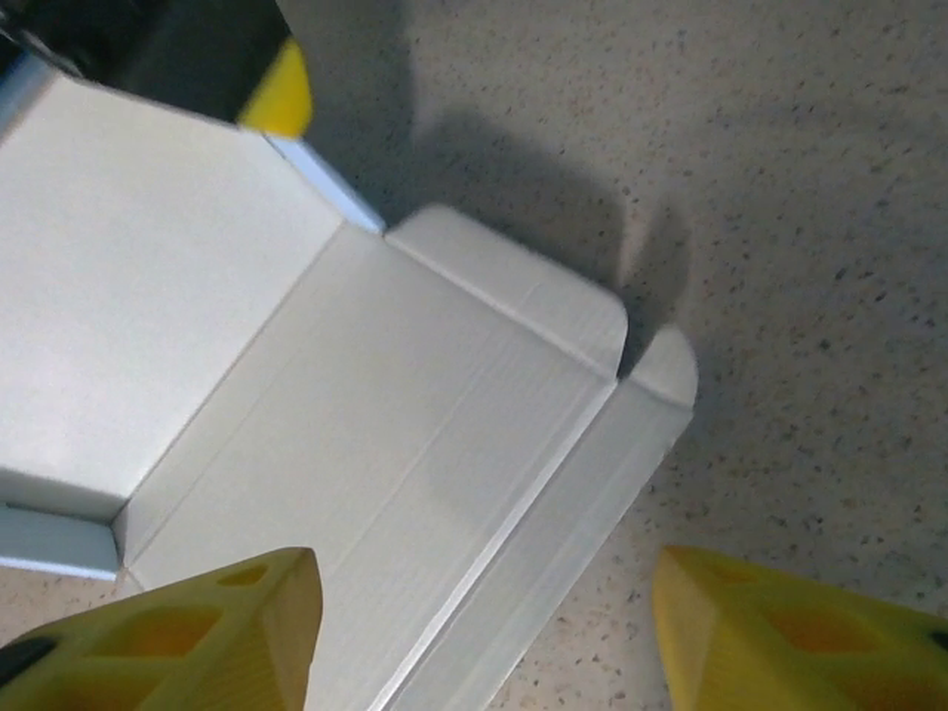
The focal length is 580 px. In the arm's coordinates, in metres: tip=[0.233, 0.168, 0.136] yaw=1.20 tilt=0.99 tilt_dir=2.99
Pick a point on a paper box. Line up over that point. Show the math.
Paper box: pixel (371, 415)
Going straight down, the gripper lands at: (599, 628)
Offset right in the picture ~ -0.084 m
Offset up in the picture ~ 0.083 m
Picture right, in the arm's axes = (cos(yaw), sin(yaw)) = (cos(1.20), sin(1.20)) = (0.362, 0.932)
Picture up, in the arm's axes = (-sin(yaw), cos(yaw)) = (-0.932, 0.362)
Move = offset right * picture right + offset up * picture up = -0.084 * (0.362, 0.932) + 0.083 * (-0.932, 0.362) = (-0.108, -0.048) m
New position = tip + move = (0.233, 0.168) + (-0.108, -0.048) = (0.125, 0.120) m
Length of the move = sqrt((-0.108)**2 + (-0.048)**2) = 0.118 m
Lined up to begin with (within 0.02 m)? 0.118 >= 0.02, so no
